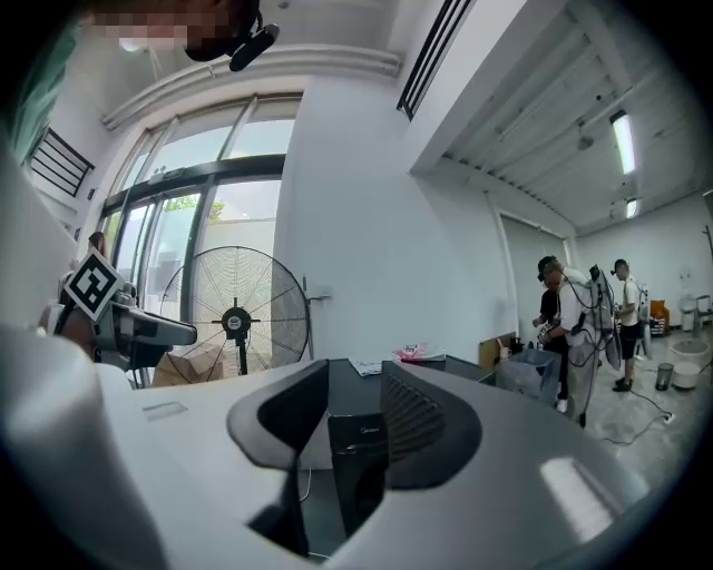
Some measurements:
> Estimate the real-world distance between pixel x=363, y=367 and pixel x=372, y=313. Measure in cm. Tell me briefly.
The distance of pixel x=363, y=367 from pixel x=372, y=313 is about 53.4cm.
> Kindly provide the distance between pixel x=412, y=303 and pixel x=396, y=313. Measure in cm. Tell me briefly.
Pixel x=412, y=303 and pixel x=396, y=313 sit about 15.5cm from each other.
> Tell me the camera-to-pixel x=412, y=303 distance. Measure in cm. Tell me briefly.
The z-distance from the camera to pixel x=412, y=303 is 121.1cm.
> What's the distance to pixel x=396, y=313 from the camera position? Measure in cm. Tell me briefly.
In this image, the depth of pixel x=396, y=313 is roughly 117.9cm.
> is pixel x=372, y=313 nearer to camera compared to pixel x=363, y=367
No
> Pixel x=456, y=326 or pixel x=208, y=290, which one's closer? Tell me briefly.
Out of pixel x=208, y=290 and pixel x=456, y=326, closest to the camera is pixel x=208, y=290.
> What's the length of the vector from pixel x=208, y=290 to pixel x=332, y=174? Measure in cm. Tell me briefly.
A string stretched from pixel x=208, y=290 to pixel x=332, y=174 would measure 125.2cm.
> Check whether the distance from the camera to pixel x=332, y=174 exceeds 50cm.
Yes
